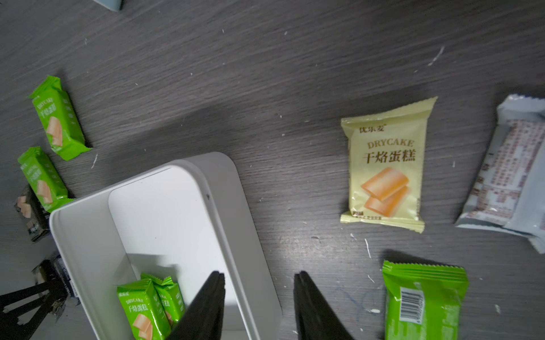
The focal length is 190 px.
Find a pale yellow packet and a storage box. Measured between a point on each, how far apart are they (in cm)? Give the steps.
Pale yellow packet: at (387, 136), depth: about 12.9 cm
Storage box: at (169, 222), depth: about 21.1 cm
Gap across the image: about 20.2 cm
Depth gap = 21.1 - 12.9 = 8.2 cm
Total distance = sqrt(gap across the image^2 + depth gap^2) = sqrt(20.2^2 + 8.2^2) = 21.8 cm
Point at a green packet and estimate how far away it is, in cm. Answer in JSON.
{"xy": [426, 289], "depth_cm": 14.3}
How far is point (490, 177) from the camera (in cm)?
12.0
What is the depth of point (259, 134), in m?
0.169
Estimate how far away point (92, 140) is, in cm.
23.3
